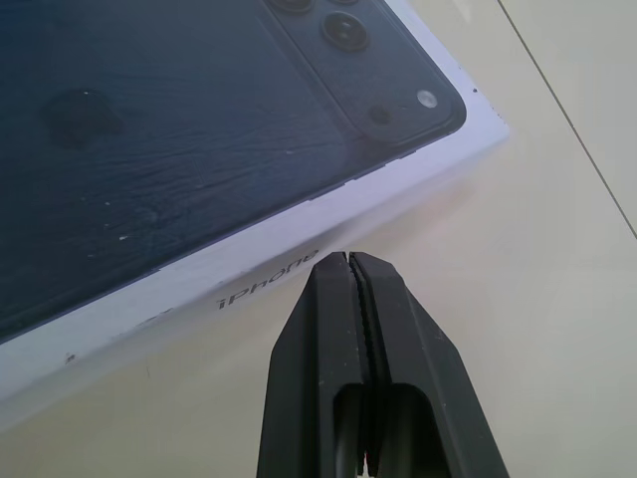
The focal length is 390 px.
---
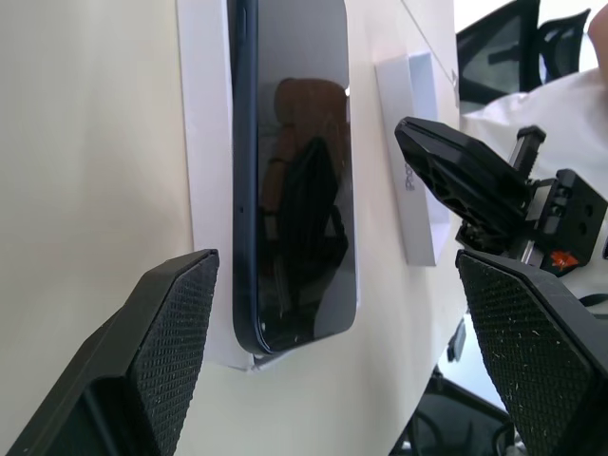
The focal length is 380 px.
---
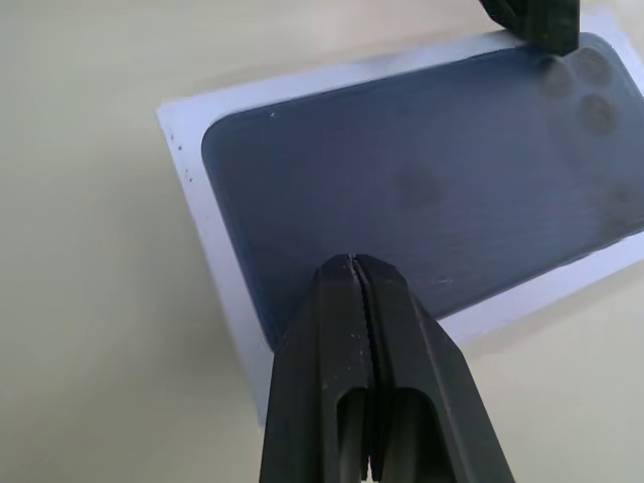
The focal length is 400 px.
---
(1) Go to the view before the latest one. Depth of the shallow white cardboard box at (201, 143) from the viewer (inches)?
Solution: 4.7
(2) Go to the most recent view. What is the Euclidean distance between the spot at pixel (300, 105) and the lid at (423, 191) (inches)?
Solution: 1.7
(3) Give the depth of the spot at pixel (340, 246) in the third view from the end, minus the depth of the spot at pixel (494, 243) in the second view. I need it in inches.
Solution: -3.2
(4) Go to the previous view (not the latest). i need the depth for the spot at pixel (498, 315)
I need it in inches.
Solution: 3.2
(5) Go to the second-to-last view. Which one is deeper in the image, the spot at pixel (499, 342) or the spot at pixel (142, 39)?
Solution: spot at pixel (142, 39)
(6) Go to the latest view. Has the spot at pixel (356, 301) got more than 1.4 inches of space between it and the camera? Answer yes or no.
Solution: Yes
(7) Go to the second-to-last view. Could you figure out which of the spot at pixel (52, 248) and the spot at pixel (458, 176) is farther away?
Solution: spot at pixel (458, 176)
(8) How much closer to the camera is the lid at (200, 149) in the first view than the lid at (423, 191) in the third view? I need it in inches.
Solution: 1.0
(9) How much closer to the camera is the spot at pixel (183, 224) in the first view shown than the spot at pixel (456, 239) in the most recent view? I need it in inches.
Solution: 1.2
